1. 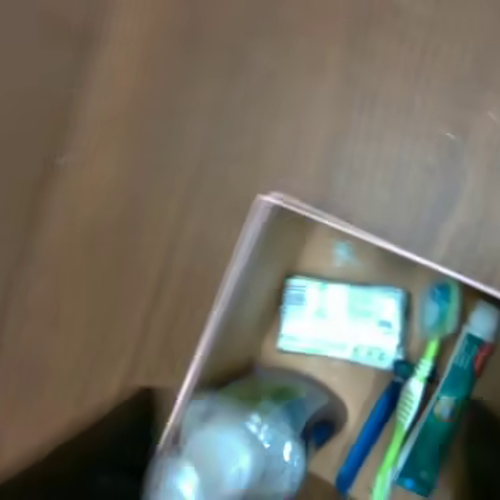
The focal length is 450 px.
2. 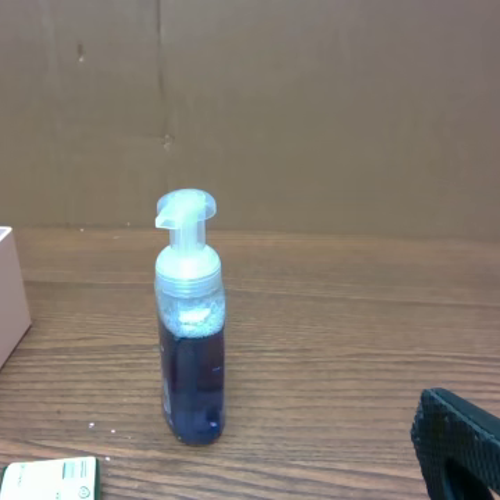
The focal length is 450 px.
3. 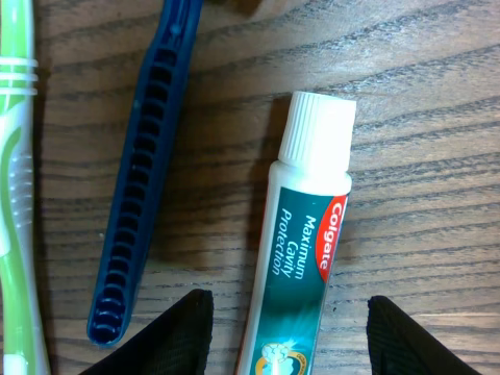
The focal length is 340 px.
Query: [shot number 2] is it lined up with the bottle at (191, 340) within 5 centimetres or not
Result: no
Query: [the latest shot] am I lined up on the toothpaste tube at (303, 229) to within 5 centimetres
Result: yes
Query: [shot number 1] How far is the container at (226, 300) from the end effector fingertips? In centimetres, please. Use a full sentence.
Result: The gap from the gripper tips to the container at (226, 300) is around 17.9 centimetres.
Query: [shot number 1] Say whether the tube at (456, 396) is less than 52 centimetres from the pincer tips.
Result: yes
